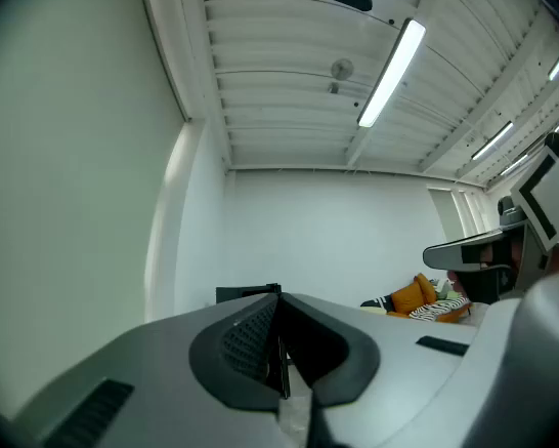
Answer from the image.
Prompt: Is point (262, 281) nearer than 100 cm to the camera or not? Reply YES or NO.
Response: NO

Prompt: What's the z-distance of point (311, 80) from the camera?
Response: approximately 137 cm

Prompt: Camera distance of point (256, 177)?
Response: approximately 258 cm

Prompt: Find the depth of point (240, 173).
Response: approximately 257 cm

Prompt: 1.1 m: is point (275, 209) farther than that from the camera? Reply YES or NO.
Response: YES

